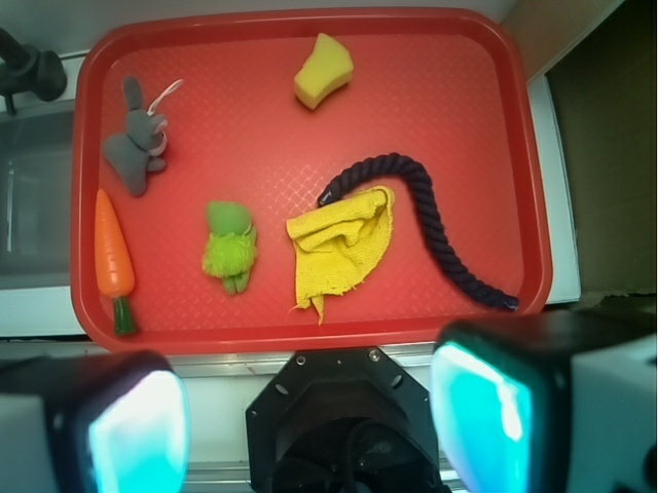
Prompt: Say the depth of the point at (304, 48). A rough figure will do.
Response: About 30 cm.

